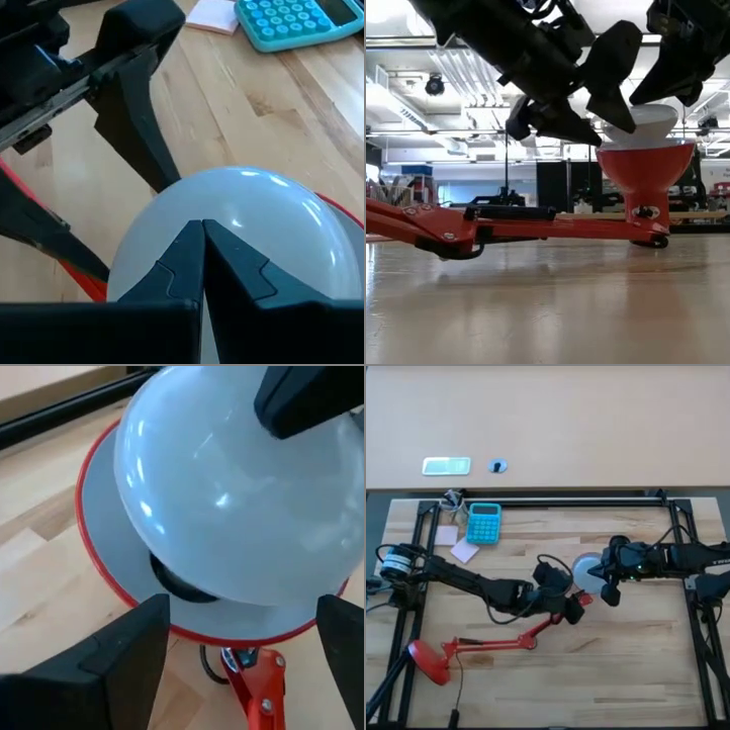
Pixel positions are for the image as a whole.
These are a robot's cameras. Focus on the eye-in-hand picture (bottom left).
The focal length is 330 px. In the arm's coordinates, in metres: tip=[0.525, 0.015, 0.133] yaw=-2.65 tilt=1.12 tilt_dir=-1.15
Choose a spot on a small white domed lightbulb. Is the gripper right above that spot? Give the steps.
Small white domed lightbulb: at (242, 497)
Going straight down, the gripper lands at: (245, 608)
Offset right in the picture ≈ -0.008 m
Offset up in the picture ≈ 0.015 m
Picture right, in the arm's axes = (cos(yaw), sin(yaw)) = (cos(-2.65), sin(-2.65)) = (-0.882, -0.472)
Picture up, in the arm's axes = (-sin(yaw), cos(yaw)) = (0.472, -0.882)
Move = offset right * picture right + offset up * picture up = -0.008 * (-0.882, -0.472) + 0.015 * (0.472, -0.882) = (0.014, -0.009) m
Target = tip + move = (0.525, 0.015) + (0.014, -0.009) = (0.539, 0.006) m
Length of the move = sqrt(0.014^2 + (-0.009)^2) = 0.017 m
Lined up (within 0.02 m)? 0.017 < 0.02, so yes
